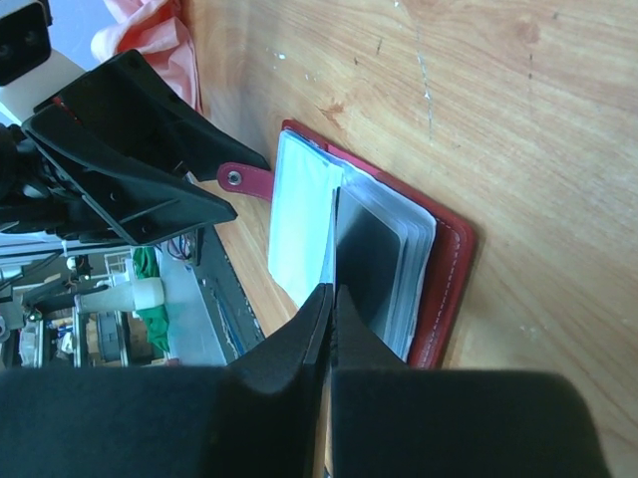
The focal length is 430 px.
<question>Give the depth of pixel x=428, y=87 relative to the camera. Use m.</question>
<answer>About 0.148 meters</answer>
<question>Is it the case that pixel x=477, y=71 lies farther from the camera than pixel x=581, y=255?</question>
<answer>Yes</answer>
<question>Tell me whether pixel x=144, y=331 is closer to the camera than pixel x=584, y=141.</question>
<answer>No</answer>
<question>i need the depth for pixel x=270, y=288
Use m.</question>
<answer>About 0.326 meters</answer>
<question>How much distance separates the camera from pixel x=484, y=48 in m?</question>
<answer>About 0.123 meters</answer>
